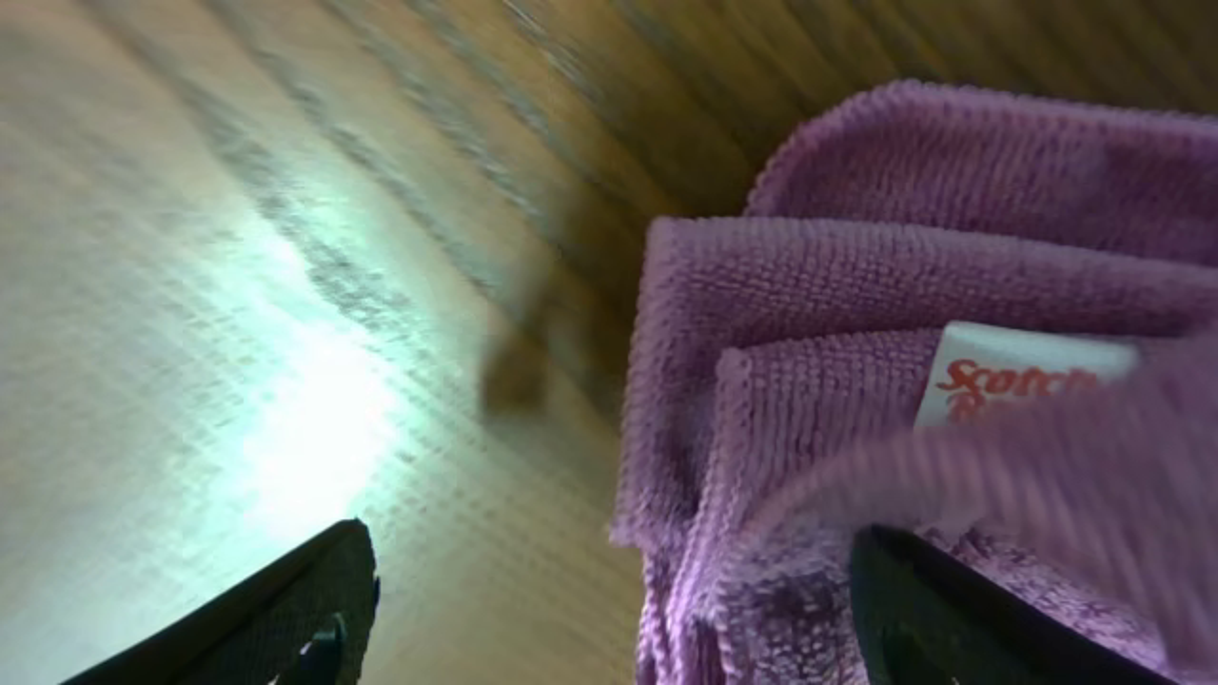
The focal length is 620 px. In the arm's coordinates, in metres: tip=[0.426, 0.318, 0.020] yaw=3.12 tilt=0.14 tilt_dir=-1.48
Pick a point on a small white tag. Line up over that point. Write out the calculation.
Small white tag: pixel (1000, 368)
Where the gripper would land: (603, 523)
Gap right in the picture ≈ 0.057 m
Gap up in the picture ≈ 0.031 m
Picture right, in the arm's axes = (cos(yaw), sin(yaw)) = (cos(3.12), sin(3.12)) = (-1.000, 0.022)
Picture up, in the arm's axes = (-sin(yaw), cos(yaw)) = (-0.022, -1.000)
Move = gap right × picture right + gap up × picture up = 0.057 × (-1.000, 0.022) + 0.031 × (-0.022, -1.000) = (-0.058, -0.030) m
New position = tip + move = (0.426, 0.318) + (-0.058, -0.030) = (0.368, 0.288) m
Distance to move = √((-0.058)² + (-0.030)²) = 0.065 m
Lined up already (within 0.02 m)? 0.065 ≥ 0.02, so no
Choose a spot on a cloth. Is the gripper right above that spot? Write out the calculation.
Cloth: pixel (971, 206)
Where the gripper would land: (603, 523)
Gap right in the picture ≈ 0.059 m
Gap up in the picture ≈ 0.053 m
Picture right, in the arm's axes = (cos(yaw), sin(yaw)) = (cos(3.12), sin(3.12)) = (-1.000, 0.022)
Picture up, in the arm's axes = (-sin(yaw), cos(yaw)) = (-0.022, -1.000)
Move = gap right × picture right + gap up × picture up = 0.059 × (-1.000, 0.022) + 0.053 × (-0.022, -1.000) = (-0.060, -0.052) m
New position = tip + move = (0.426, 0.318) + (-0.060, -0.052) = (0.366, 0.266) m
Distance to move = √((-0.060)² + (-0.052)²) = 0.079 m
Lined up (within 0.02 m)? 0.079 ≥ 0.02, so no
